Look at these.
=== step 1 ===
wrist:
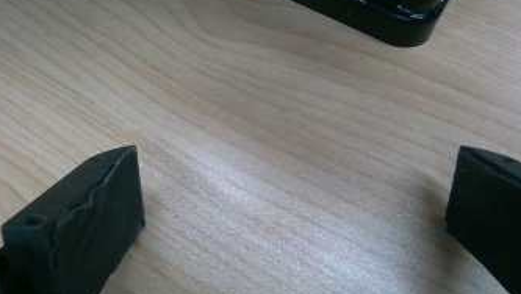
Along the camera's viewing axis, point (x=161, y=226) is 97 mm out.
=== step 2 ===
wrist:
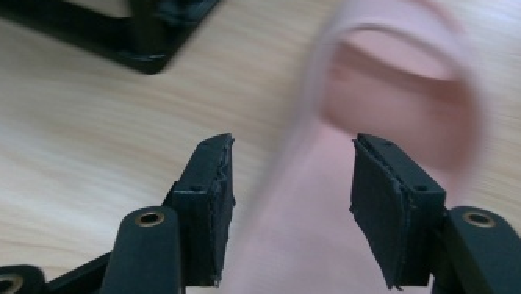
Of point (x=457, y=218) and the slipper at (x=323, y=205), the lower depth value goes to point (x=457, y=218).
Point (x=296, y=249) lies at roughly 167 mm from the camera.
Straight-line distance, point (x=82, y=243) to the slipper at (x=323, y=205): 120 mm.
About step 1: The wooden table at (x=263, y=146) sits 108 mm from the camera.
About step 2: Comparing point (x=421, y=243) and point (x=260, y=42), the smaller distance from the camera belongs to point (x=421, y=243).
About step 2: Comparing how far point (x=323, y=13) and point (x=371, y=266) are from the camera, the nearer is point (x=371, y=266).
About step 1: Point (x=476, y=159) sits 75 mm from the camera.
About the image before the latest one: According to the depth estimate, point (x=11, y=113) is 115 mm from the camera.
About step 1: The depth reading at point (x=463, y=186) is 79 mm.
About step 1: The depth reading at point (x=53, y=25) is 133 mm.
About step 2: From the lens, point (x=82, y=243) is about 163 mm away.
